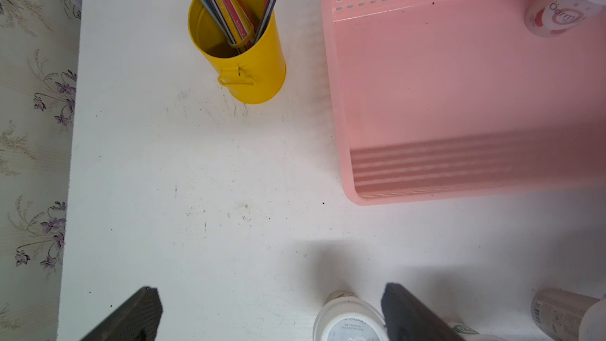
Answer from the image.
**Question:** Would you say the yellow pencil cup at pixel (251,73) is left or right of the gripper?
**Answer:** left

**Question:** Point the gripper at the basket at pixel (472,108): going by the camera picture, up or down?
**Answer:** up

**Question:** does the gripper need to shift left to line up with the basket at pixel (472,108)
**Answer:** no

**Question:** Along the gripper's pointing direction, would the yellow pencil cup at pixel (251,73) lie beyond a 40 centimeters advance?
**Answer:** no

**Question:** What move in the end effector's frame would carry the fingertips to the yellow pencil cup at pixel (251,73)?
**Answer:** 2.2 centimeters to the left, 5.2 centimeters up, 21.0 centimeters forward

